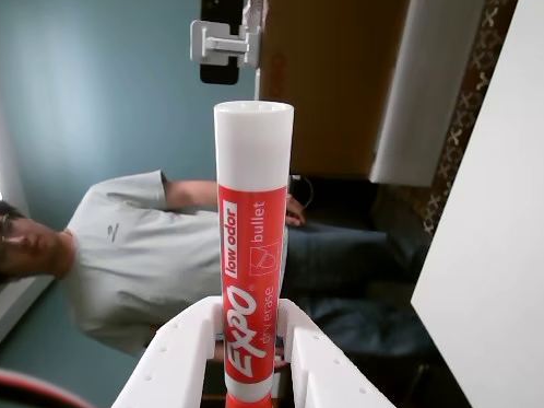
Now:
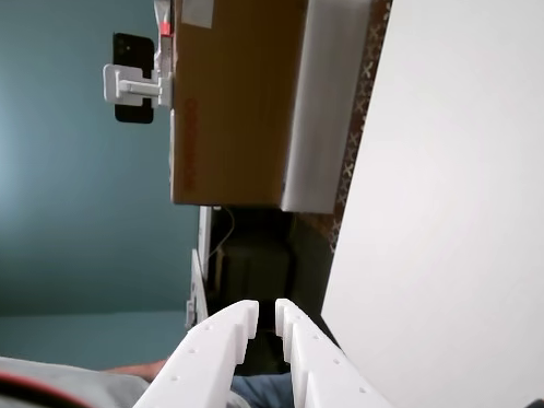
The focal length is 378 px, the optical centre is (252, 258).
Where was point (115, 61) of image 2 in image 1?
[202, 17]
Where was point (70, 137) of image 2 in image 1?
[158, 103]
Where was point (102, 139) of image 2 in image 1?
[187, 105]
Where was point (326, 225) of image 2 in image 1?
[420, 200]
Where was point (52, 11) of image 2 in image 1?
out of view
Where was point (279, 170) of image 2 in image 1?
[371, 136]
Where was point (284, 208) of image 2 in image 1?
[373, 179]
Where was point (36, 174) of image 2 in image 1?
[127, 139]
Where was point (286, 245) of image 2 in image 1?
[368, 220]
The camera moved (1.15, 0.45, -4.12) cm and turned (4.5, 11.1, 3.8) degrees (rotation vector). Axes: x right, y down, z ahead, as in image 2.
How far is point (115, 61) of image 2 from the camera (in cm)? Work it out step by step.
Same point in image 1: (202, 17)
Lens distortion: small
With the camera's turn undone = (202, 17) rotated by (-4.5, -11.1, -3.8) degrees = (113, 53)
Disparity in y = 53 - 61 = -8 px, too small to triangulate
Depth ≈ 81.6 cm
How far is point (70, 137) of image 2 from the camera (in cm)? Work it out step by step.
Same point in image 1: (158, 103)
Lens distortion: small
With the camera's turn undone = (158, 103) rotated by (-4.5, -11.1, -3.8) degrees = (69, 136)
Disparity in x = 69 - 70 = -1 px, too small to triangulate
Depth ≈ 272.9 cm
